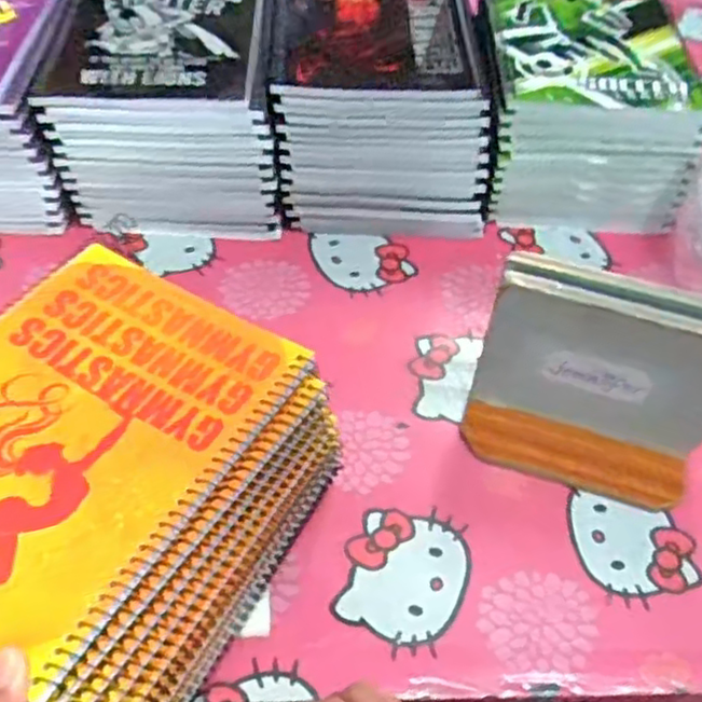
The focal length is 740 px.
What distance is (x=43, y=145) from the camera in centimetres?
54.7

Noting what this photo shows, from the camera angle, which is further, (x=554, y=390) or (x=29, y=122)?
(x=29, y=122)

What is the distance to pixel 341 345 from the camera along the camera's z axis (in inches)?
21.18

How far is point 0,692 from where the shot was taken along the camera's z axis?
0.883 ft

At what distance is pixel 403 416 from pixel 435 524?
0.081m

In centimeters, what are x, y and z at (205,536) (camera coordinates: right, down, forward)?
(-6.6, 8.5, 33.3)

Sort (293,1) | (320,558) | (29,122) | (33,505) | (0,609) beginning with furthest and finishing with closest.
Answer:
(293,1) → (29,122) → (320,558) → (33,505) → (0,609)

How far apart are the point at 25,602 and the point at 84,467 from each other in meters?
0.064

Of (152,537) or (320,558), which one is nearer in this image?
(152,537)

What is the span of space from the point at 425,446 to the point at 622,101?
292 mm

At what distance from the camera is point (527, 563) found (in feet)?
1.435

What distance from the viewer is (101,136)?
544 millimetres

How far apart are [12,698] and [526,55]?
0.535 metres

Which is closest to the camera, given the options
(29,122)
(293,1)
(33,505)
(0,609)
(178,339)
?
(0,609)

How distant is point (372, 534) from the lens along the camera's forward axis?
0.443m

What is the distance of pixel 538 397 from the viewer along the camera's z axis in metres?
0.475

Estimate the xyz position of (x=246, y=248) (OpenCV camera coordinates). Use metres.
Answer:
(-0.083, -0.081, 0.601)

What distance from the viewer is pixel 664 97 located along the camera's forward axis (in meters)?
0.549

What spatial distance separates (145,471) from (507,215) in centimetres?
39.1

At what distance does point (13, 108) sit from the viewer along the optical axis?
0.529 m

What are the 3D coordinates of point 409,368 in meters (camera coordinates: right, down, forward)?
(0.042, 0.013, 0.528)

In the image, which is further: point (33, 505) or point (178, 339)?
point (178, 339)

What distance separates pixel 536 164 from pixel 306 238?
189 mm
